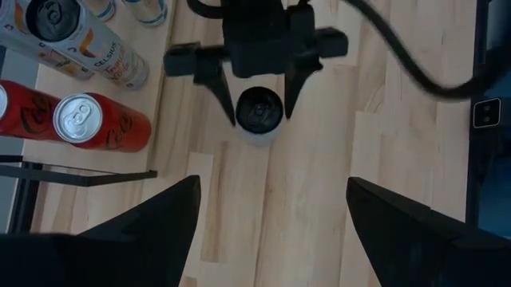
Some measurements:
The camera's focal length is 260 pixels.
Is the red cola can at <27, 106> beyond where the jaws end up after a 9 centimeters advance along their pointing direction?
Yes.

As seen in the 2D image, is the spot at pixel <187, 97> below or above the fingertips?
Above.

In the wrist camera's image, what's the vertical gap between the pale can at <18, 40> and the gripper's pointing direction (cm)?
7 up

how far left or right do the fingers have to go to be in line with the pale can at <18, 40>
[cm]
27 to the left

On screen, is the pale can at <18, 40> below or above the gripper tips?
Above.

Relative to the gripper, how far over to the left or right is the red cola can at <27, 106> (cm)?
27 to the left

